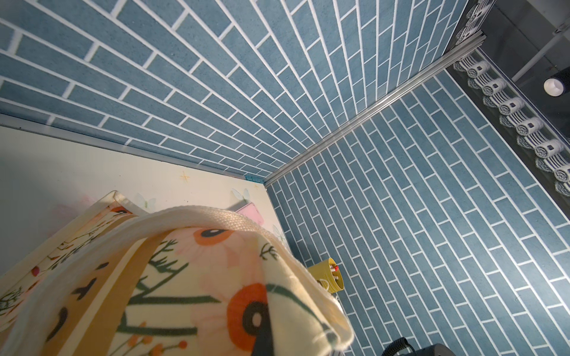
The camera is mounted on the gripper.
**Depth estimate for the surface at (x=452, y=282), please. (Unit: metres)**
That's 0.702 m.

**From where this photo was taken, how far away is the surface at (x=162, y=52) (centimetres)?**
It's roughly 33.1 cm from the lens.

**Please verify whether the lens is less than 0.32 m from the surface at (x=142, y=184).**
Nope.

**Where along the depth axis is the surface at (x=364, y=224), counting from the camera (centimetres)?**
Depth: 83.6 cm.

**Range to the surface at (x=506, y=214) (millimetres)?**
655 mm, roughly.

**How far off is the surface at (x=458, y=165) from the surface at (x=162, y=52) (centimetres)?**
Around 92.9 cm.

